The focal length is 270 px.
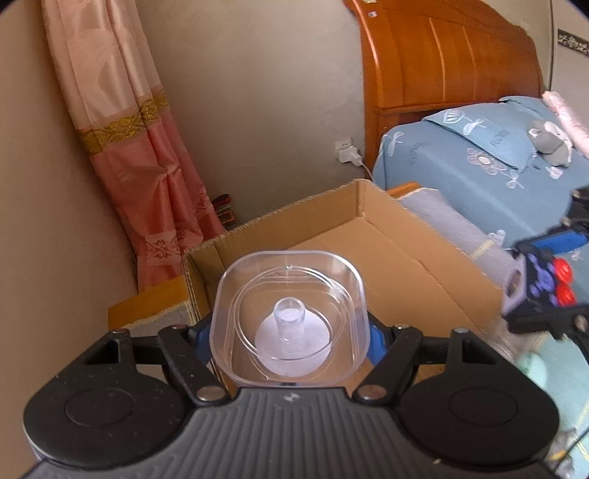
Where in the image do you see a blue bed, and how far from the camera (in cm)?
(478, 165), 69.3 cm

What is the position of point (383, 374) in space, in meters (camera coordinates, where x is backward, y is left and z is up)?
(-0.066, -0.025, -0.035)

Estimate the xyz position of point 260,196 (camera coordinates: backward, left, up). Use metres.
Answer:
(-1.135, 0.133, 0.213)

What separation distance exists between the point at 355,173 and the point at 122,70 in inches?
42.22

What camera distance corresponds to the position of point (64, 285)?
0.310m

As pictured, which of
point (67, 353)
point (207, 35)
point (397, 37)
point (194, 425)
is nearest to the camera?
point (194, 425)

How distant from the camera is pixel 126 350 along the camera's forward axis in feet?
0.244

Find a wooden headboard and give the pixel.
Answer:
(442, 66)

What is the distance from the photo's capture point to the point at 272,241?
0.350 metres

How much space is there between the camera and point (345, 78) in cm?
93.3

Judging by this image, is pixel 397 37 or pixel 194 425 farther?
pixel 397 37

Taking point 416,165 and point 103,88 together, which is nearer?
point 103,88

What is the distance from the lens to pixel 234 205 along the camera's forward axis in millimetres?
1111

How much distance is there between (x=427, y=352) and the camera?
83mm

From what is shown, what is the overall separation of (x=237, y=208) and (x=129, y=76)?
0.755 metres

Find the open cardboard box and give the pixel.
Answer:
(387, 251)

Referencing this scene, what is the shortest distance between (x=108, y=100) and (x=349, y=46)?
0.890m

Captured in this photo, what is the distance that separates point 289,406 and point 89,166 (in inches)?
28.23

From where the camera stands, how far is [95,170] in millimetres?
506

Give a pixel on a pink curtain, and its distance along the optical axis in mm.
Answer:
[143, 165], 544 mm

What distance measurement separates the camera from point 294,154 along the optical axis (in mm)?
1078

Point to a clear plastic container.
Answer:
(289, 317)
